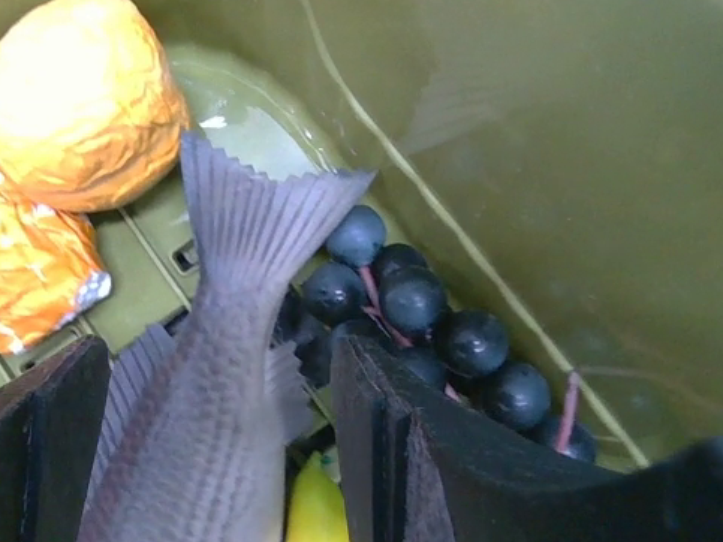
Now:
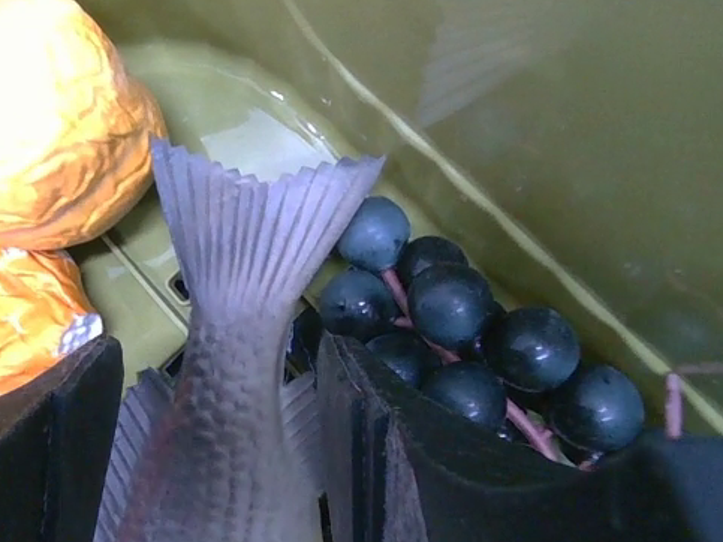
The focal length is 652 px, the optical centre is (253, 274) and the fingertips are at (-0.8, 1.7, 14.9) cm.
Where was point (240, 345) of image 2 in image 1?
[239, 312]
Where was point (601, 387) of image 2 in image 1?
[520, 378]
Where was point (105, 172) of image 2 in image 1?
[141, 153]
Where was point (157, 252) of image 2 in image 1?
[164, 227]
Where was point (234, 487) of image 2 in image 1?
[219, 427]
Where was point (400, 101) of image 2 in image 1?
[392, 129]
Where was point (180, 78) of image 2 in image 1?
[204, 79]
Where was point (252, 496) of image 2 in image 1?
[233, 436]
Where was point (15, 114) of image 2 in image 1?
[77, 94]
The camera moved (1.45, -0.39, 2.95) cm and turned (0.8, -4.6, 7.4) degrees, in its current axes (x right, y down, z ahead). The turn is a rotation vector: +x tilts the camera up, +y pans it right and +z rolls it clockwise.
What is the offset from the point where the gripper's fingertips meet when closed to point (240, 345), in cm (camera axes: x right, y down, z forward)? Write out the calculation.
Same point in image 1: (239, 312)
Lens distortion: small
Without the rotation = (239, 312) rotated by (-0.8, 4.6, -7.4) degrees = (297, 319)
Disparity in x = 297 - 240 = 57 px
Pixels from centre = 297 - 253 = 44 px
Depth = (focal length * move right - pixels from centre * move ahead) / disparity = (652 * 1.45 - 44 * 2.95) / 57 = (945.4 - 129.8) / 57 = 815.6 / 57 = 14.3 cm
Right of the camera = (x - centre x) * depth / focal length = (240 - 253) * 14.3 / 652 = -0.3 cm
Down from the camera = (y - centre y) * depth / focal length = (345 - 274) * 14.3 / 652 = 1.6 cm
Offset = (right, down, depth) - fingertips = (-0.3, 1.6, 14.3) - (-0.8, 1.7, 14.9) = (0.5, -0.1, -0.6) cm
Between the fingers? yes
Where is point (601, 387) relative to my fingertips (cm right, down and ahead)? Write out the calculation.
Same point in image 1: (520, 378)
Lens distortion: small
Without the rotation = (520, 378) rotated by (-0.8, 4.6, -7.4) degrees = (596, 351)
Disparity in y = 351 - 387 = -36 px
Pixels from centre = 351 - 274 = 77 px
Depth = (focal length * move down - pixels from centre * move ahead) / disparity = (652 * (-0.39) - 77 * 2.95) / (-36) = (-254.28 - 227.15) / (-36) = -481.43 / (-36) = 13.4 cm
Right of the camera = (x - centre x) * depth / focal length = (601 - 253) * 13.4 / 652 = 7.2 cm
Down from the camera = (y - centre y) * depth / focal length = (387 - 274) * 13.4 / 652 = 2.3 cm
Offset = (right, down, depth) - fingertips = (7.2, 2.3, 13.4) - (-0.8, 1.7, 14.9) = (8.0, 0.6, -1.5) cm
Between the fingers? no
